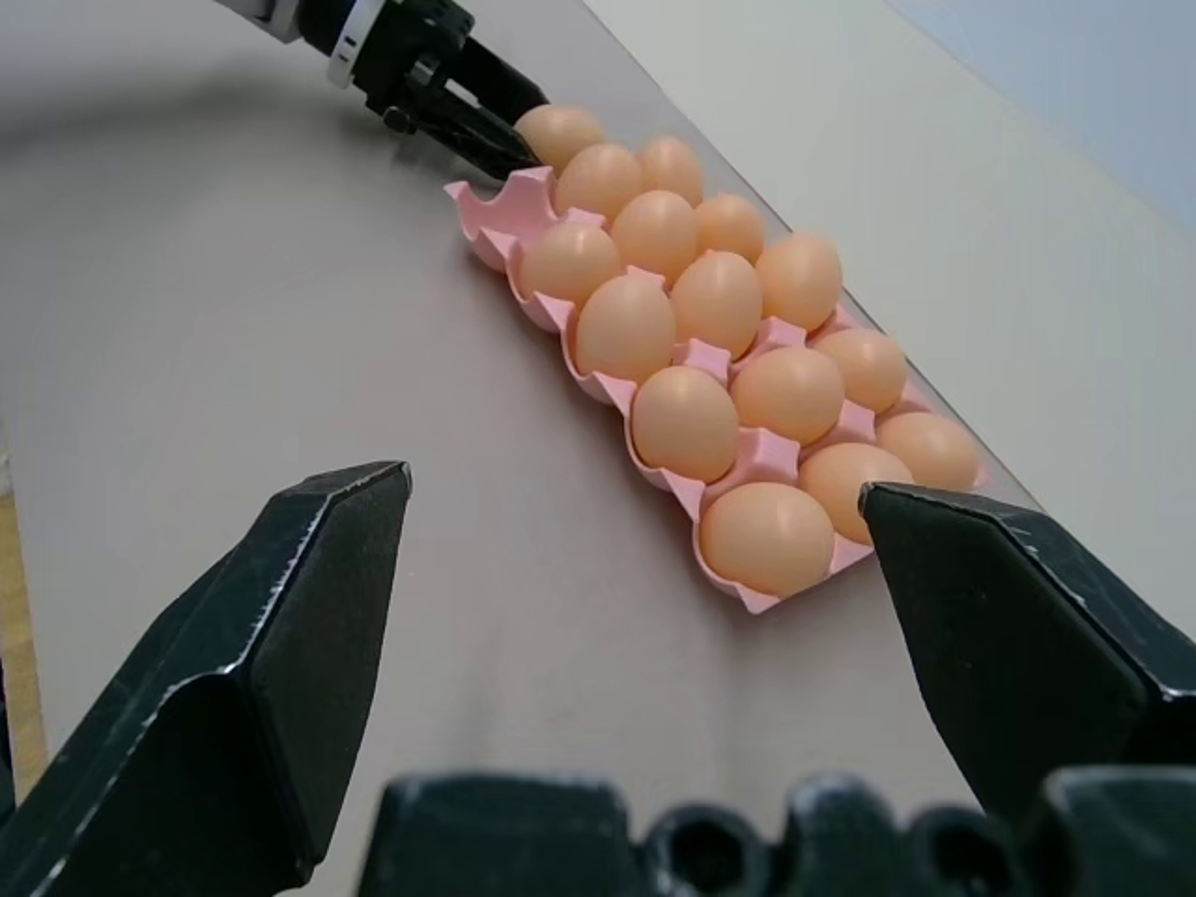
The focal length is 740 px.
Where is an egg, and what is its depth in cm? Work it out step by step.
Pixel: (767, 537)
Edge pixels: (706, 513), (830, 559)
Apparent size = √((830 − 706)² + (559 − 513)²) = 132 px
Real size ≈ 4.2 cm
Depth = focal length × real size / apparent size = 740 × 4.2 / 132 = 23.5 cm
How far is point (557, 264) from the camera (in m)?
0.306
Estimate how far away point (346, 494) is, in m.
0.079
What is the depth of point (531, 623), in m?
0.243
